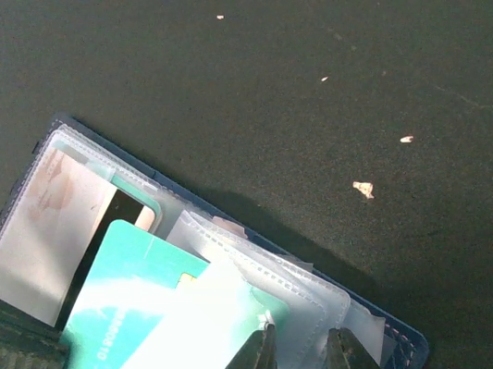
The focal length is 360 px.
how do i move the hand so it points straight at the teal credit card, left/right and up/down
(1) left 3.9 cm / up 0.4 cm (2) right 3.9 cm / up 0.4 cm
Answer: (1) left 3.9 cm / up 0.4 cm
Quick check: fingertips to the teal credit card, along the approach axis, how far?
Answer: 0.7 cm.
